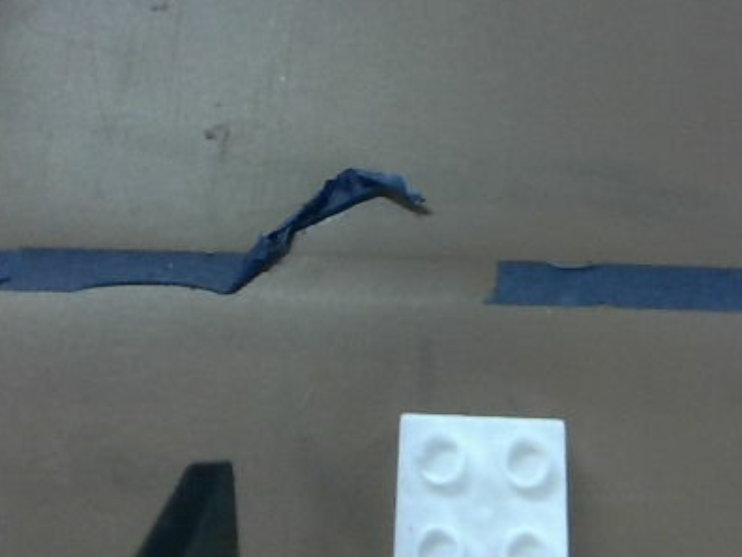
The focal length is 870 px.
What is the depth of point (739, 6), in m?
0.224
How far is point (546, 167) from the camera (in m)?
0.208
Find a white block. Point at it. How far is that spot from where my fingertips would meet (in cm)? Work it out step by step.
Where the fingertips would meet: pixel (495, 481), depth ≈ 16.0 cm
White block: pixel (484, 484), depth ≈ 16.4 cm
Forward = object depth − fingertip depth = 16.4 − 16.0 = 0.4 cm
Right of the fingertips ≈ -0.2 cm
Down from the fingertips ≈ 0.2 cm
Distance = √(forward² + right² + down²) = √(0.4² + (-0.2)² + 0.2²) = 0.5 cm
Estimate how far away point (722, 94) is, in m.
0.215
